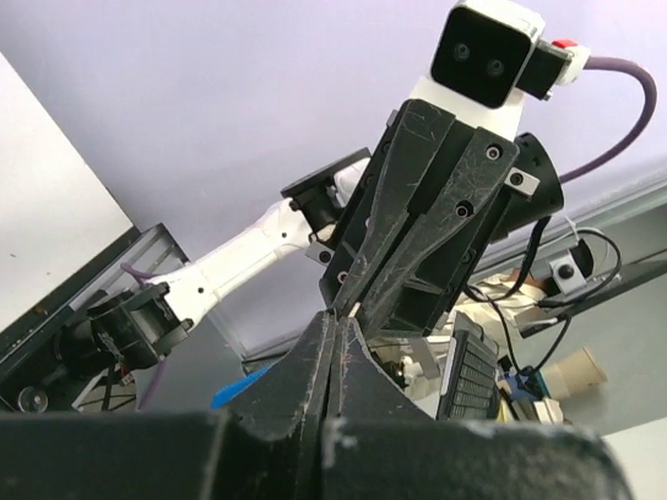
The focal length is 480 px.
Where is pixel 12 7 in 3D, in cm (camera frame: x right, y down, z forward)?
(-43.9, -33.2, 68.7)

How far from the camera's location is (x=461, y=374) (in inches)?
25.78

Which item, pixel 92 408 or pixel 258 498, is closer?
pixel 258 498

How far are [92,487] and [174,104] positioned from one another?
0.764m

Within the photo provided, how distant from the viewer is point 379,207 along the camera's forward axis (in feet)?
0.648

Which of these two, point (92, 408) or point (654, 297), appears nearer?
point (92, 408)

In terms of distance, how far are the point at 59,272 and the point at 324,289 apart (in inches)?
19.74

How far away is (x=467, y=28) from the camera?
0.221 meters

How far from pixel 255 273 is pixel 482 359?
0.409m

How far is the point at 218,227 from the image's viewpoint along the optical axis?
0.807m

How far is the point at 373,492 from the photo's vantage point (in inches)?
1.17

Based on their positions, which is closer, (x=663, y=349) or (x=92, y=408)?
(x=92, y=408)

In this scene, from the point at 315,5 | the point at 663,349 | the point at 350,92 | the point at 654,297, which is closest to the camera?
the point at 315,5

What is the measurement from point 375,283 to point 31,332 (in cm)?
50.1

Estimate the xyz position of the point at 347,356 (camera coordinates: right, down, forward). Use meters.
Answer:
(0.003, 0.023, 0.106)

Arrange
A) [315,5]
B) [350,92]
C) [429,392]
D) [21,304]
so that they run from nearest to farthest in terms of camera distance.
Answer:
[21,304] < [315,5] < [350,92] < [429,392]

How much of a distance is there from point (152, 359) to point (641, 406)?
2817mm

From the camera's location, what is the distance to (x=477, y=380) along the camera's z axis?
0.752m

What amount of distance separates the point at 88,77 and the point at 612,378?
9.821 ft

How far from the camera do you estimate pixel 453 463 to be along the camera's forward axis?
31 mm

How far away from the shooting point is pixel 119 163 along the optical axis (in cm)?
76.8

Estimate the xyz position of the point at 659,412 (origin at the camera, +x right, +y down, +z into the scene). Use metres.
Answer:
(1.714, 0.853, 2.410)

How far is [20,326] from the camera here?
522 millimetres
